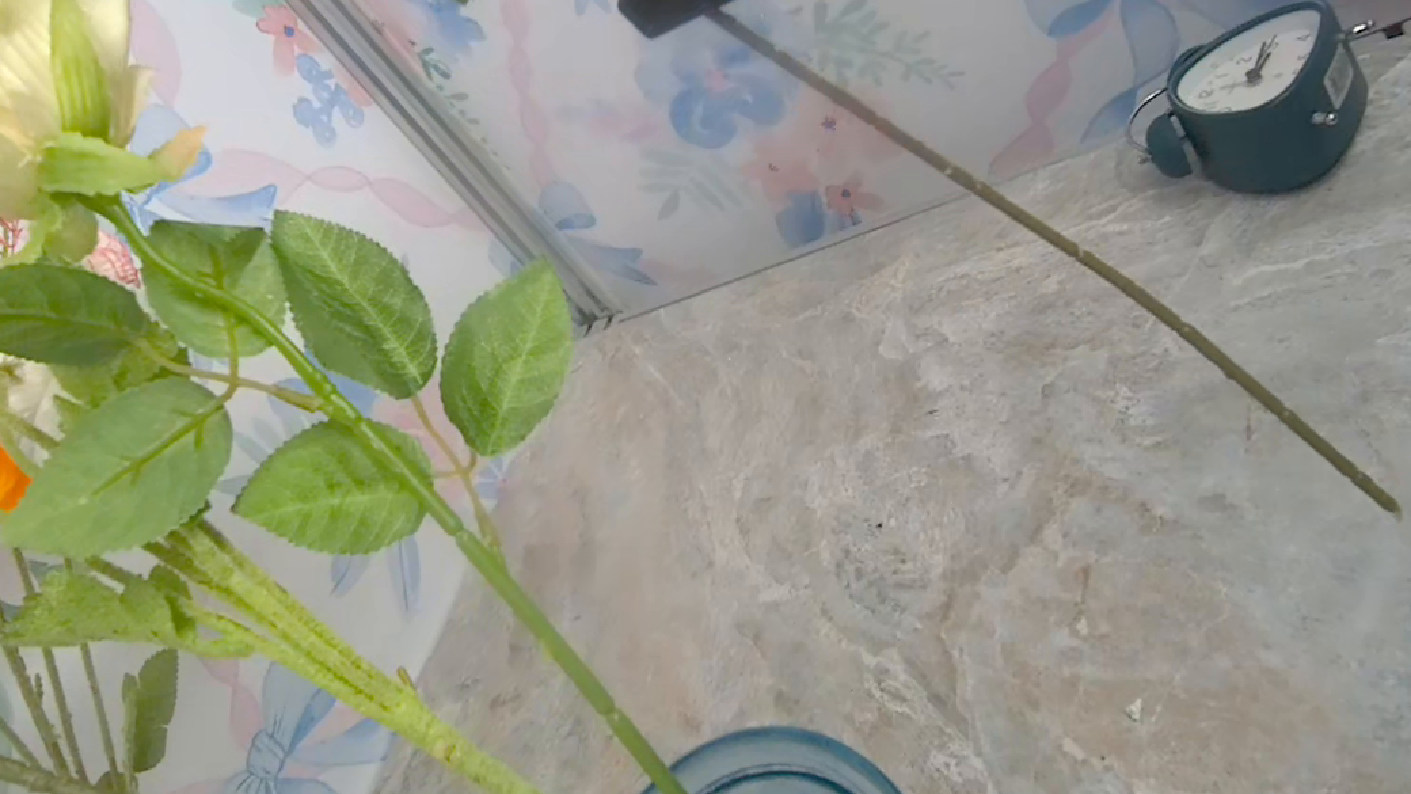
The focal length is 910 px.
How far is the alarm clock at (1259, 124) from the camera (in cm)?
50.7
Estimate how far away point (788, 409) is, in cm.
64.2
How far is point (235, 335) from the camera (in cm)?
23.2
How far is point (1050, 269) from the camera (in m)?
0.57
